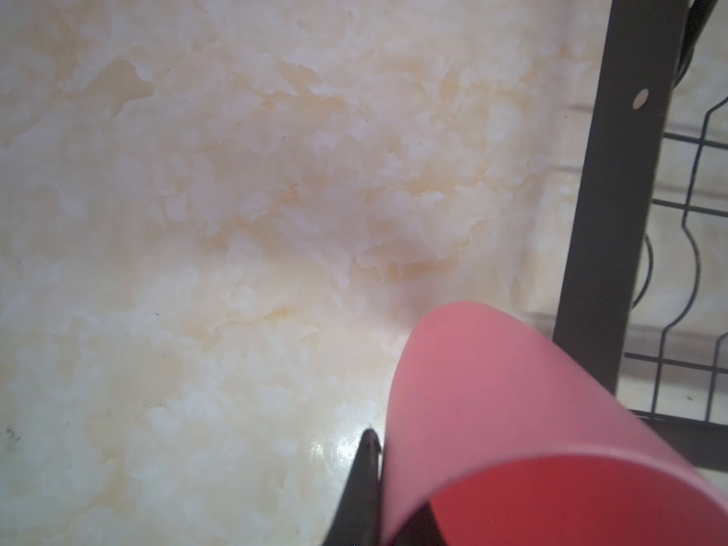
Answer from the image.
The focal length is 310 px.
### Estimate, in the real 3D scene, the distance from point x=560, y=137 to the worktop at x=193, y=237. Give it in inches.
9.9

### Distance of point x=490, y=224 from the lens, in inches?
7.9

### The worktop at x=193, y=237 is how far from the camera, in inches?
8.1

